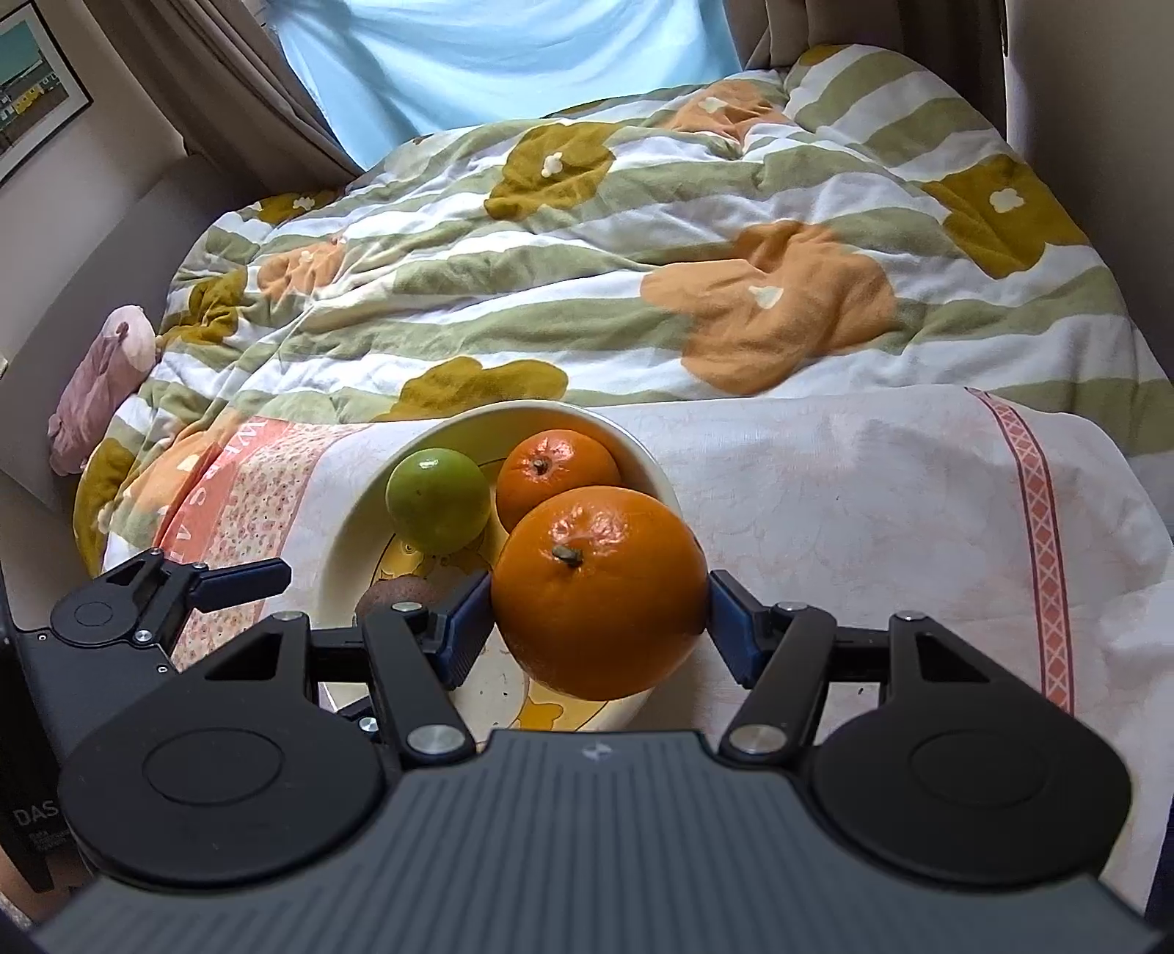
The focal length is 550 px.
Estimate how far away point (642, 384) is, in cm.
55.1
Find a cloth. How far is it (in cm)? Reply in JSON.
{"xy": [401, 71], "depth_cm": 117.5}
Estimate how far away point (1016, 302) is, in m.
0.435
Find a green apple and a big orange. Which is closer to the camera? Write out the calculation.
Green apple: at (438, 494), depth ≈ 25.6 cm
Big orange: at (601, 588), depth ≈ 11.8 cm
Comparison: 11.8 < 25.6
Answer: big orange
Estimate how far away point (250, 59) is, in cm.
96.5
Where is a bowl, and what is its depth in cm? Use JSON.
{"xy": [499, 693], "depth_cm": 23.3}
